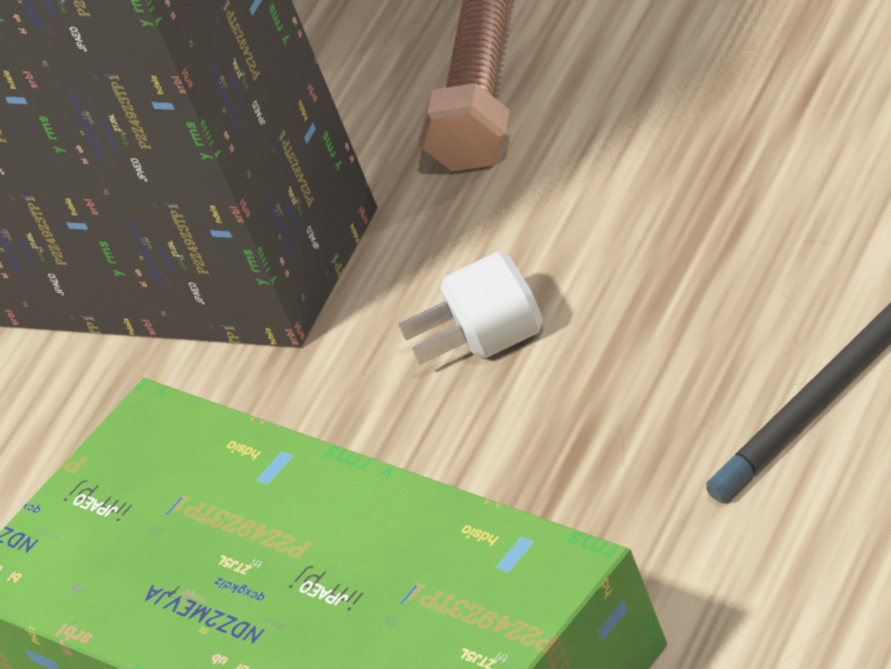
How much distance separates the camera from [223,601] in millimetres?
1051

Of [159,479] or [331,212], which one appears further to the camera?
[331,212]

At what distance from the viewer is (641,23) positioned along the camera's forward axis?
4.084 ft

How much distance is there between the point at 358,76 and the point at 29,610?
10.59 inches

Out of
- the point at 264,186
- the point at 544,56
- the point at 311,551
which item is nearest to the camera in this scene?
the point at 311,551

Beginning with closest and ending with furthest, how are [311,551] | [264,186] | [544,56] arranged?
[311,551], [264,186], [544,56]

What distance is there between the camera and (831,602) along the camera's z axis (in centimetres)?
103.9

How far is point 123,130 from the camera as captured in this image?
113.5 cm

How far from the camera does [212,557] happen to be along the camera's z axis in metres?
1.06

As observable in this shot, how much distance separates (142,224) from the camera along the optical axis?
1.16 meters

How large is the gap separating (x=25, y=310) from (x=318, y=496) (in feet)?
0.60

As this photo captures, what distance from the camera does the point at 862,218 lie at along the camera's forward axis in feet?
3.76

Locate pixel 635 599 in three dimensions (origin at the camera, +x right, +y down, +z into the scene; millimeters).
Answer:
(50, 70, 1028)

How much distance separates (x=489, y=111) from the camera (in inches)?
47.41

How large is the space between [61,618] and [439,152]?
0.22m

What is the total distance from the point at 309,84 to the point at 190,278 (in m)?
0.07

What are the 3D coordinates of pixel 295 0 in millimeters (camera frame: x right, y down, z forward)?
(-51, -112, 1310)

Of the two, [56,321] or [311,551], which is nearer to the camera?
[311,551]

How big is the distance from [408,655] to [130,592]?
92 millimetres

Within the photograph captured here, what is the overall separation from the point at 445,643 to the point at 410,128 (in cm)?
27.0

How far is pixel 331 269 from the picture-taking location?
46.95 inches

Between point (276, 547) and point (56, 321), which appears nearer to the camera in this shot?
point (276, 547)

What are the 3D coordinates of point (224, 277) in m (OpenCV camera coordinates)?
(-0.066, -0.017, 1.167)
